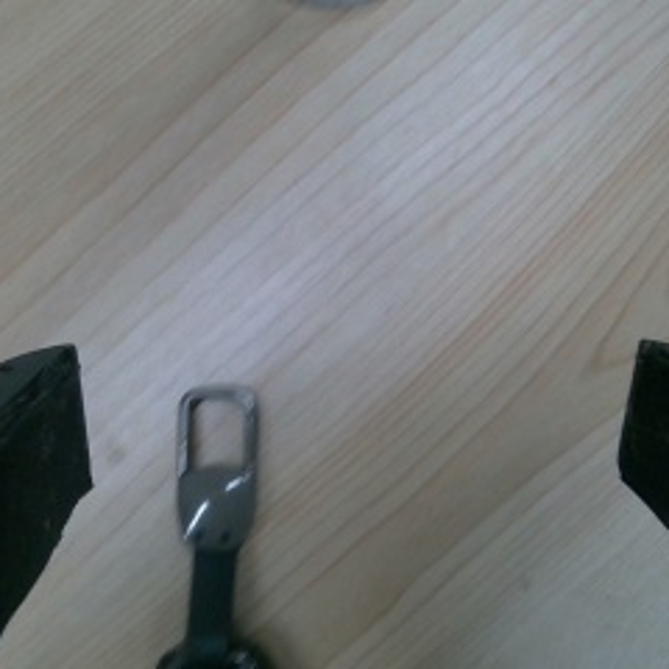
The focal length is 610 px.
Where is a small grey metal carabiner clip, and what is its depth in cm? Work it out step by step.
Position in the image: (218, 489)
Edges: (216, 386), (216, 550)
Size in the image = 550 - 386 = 164 px
Real size ≈ 4.4 cm
Distance from the camera = focal length × real size / size in the image = 610 × 4.4 / 164 = 16.4 cm
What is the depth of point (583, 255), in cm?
16.6
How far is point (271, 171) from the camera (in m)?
0.174
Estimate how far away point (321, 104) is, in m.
0.174
